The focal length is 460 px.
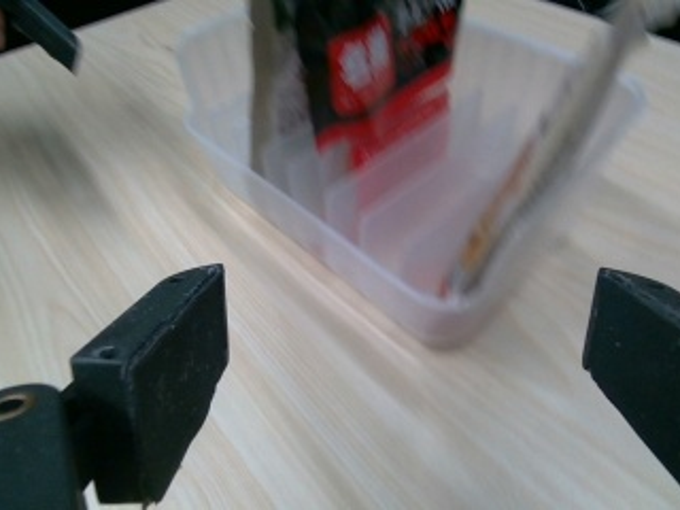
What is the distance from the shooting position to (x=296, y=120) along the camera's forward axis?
212 millimetres

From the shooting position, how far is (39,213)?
1.064 feet

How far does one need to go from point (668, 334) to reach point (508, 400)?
0.501ft

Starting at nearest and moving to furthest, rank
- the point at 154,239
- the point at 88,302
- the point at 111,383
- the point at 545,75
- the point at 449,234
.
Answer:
the point at 111,383
the point at 449,234
the point at 545,75
the point at 88,302
the point at 154,239

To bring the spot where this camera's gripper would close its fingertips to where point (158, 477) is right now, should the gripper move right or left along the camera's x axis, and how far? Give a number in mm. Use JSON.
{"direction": "left", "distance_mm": 41}

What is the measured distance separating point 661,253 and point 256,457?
24.6cm

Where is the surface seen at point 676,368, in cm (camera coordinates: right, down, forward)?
(5.3, 1.8, 7.0)

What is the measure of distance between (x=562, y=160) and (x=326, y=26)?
3.98 inches

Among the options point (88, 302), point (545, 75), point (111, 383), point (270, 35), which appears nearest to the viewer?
point (111, 383)

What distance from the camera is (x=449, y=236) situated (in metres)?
0.22

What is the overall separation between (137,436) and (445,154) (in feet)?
0.80

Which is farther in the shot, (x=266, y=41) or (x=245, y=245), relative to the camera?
(x=245, y=245)

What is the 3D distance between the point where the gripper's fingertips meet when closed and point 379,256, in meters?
0.13

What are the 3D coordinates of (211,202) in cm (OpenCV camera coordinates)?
(-8.6, -3.5, 31.7)

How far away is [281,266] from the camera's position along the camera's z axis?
27.5 cm

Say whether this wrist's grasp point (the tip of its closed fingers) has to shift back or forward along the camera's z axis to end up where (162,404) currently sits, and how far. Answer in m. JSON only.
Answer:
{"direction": "back", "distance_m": 0.041}

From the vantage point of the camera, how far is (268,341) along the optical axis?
0.24 meters

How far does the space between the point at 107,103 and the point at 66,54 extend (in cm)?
11.4

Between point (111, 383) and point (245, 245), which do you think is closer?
point (111, 383)

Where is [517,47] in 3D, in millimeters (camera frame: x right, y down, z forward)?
(96, -112, 245)

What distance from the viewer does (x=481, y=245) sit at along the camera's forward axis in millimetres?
185

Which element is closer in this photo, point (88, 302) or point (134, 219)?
point (88, 302)

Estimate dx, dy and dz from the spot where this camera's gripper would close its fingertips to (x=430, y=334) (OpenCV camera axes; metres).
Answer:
(0.030, 0.032, 0.109)

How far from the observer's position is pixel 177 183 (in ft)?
1.09

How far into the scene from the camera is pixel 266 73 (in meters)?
0.20

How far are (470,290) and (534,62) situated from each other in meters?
0.14

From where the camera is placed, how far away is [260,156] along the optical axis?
24.5cm
